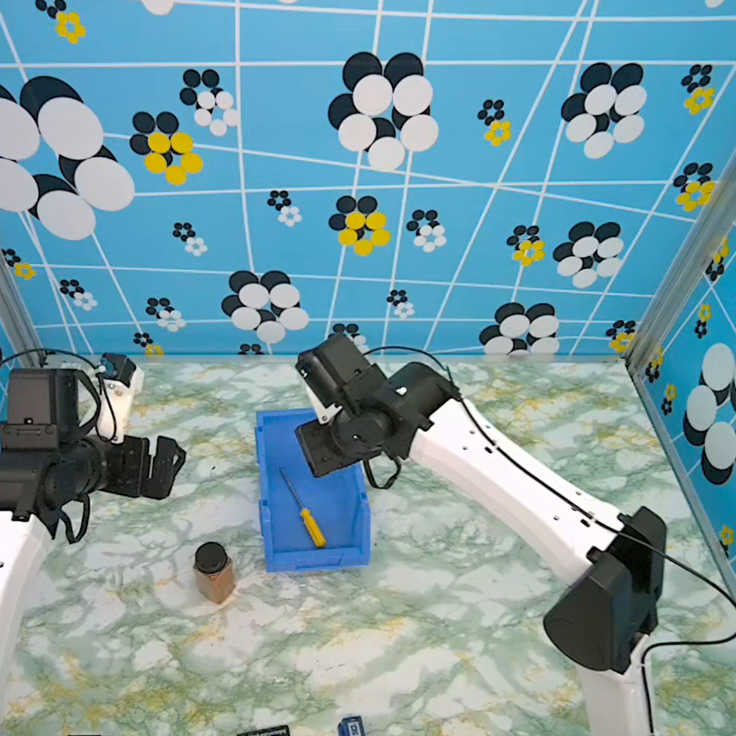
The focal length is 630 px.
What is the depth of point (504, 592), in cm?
92.8
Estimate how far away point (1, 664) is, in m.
0.445
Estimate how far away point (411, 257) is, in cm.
109.8
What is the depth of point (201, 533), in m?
0.992
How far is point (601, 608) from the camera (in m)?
0.489
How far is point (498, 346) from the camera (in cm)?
124.3
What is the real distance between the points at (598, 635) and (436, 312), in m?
0.783
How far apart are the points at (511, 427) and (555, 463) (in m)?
0.098
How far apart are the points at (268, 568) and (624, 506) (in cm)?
58.4
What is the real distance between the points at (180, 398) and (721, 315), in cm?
92.6
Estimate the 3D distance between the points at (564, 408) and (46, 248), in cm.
96.3
